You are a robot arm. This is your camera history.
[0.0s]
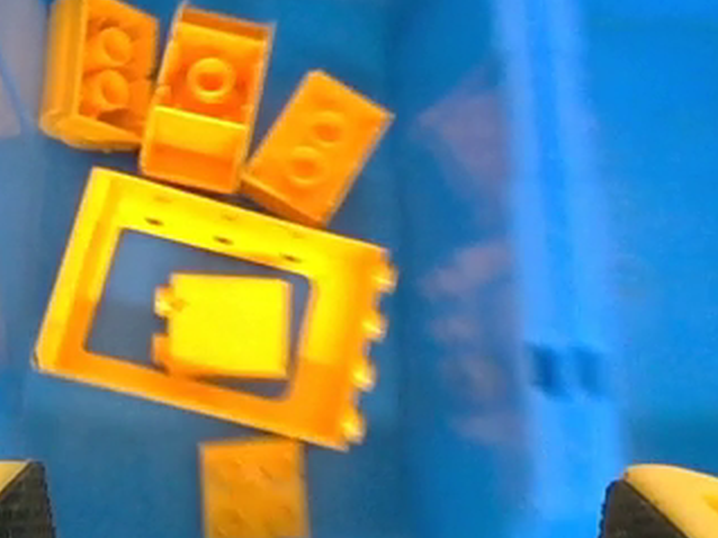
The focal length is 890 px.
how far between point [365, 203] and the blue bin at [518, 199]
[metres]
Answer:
Around 0.11 m, point to point.
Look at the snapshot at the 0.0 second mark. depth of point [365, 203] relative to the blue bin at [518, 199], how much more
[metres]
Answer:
Point [365, 203] sits 0.10 m further back.
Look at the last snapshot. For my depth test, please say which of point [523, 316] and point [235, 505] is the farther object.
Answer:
The more distant is point [235, 505].
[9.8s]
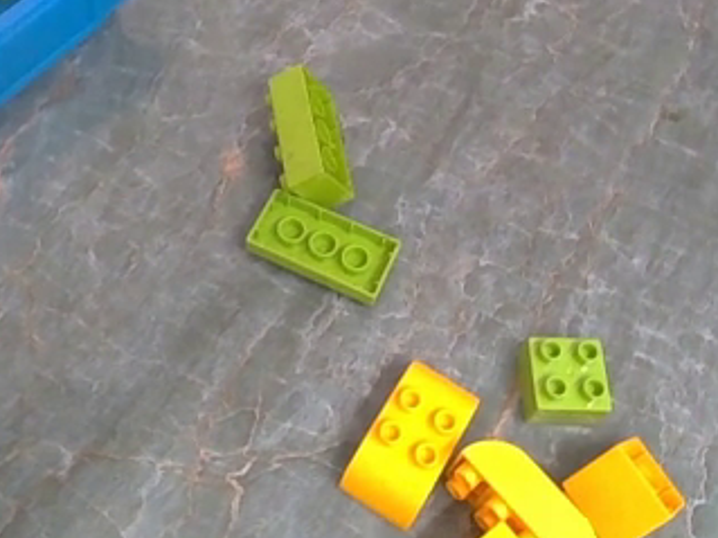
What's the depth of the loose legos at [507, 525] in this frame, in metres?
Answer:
It's 0.35 m away.
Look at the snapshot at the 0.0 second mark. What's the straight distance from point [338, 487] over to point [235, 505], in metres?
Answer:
approx 0.04 m
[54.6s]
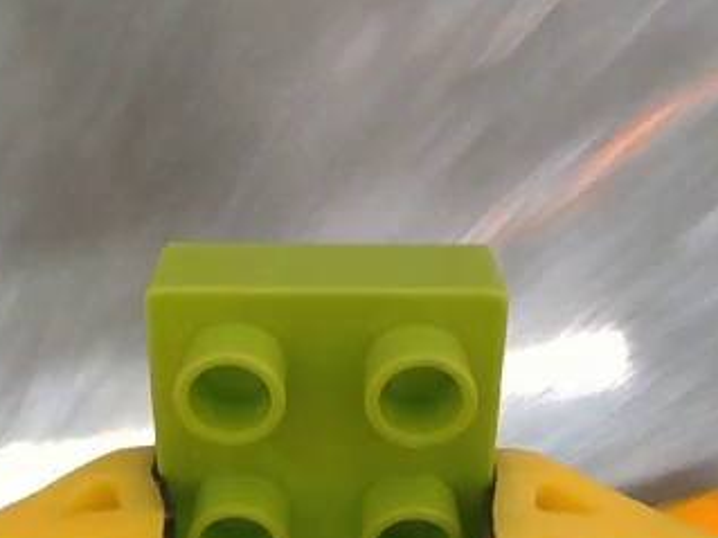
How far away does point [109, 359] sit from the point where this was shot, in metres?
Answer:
0.15 m from the camera.
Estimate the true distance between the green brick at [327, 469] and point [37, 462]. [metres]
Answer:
0.09 m
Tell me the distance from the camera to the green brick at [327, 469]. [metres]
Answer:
0.08 m from the camera.
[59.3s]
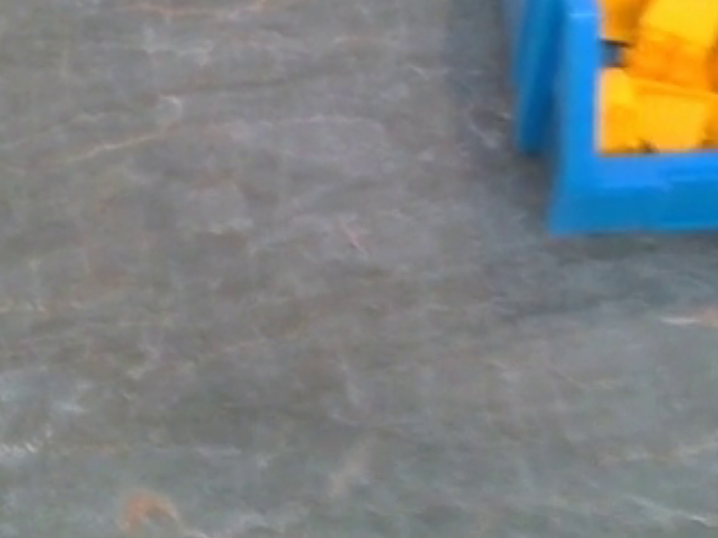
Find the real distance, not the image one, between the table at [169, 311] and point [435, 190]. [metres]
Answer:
~0.13 m
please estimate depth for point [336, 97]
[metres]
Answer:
That's 0.43 m.
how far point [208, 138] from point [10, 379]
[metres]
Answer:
That's roughly 0.14 m.
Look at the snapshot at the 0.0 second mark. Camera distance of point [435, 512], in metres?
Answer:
It's 0.27 m away.
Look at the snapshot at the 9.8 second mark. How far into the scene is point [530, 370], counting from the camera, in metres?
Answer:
Maybe 0.38 m.
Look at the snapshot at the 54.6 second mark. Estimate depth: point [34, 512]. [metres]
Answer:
The depth is 0.08 m.
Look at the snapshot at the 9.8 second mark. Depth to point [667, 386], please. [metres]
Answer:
It's 0.40 m away.
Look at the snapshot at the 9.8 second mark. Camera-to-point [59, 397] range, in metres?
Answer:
The camera is 0.37 m from point [59, 397].
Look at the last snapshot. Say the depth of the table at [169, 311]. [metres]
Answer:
Approximately 0.37 m.
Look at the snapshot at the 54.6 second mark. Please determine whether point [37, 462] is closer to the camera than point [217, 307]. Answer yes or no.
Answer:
No
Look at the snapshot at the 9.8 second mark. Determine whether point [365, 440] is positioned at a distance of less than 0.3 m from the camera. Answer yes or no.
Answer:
No
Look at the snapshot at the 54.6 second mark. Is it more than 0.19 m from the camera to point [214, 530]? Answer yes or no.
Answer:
No
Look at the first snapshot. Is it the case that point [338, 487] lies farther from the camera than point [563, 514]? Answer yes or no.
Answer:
Yes
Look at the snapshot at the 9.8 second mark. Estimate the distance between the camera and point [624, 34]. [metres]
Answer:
I'd say 0.50 m.
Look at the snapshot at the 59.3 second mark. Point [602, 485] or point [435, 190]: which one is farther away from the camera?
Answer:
Point [435, 190].
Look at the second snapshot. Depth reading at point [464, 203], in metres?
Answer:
Roughly 0.44 m from the viewpoint.
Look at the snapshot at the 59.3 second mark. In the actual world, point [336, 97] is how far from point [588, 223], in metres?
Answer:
0.14 m
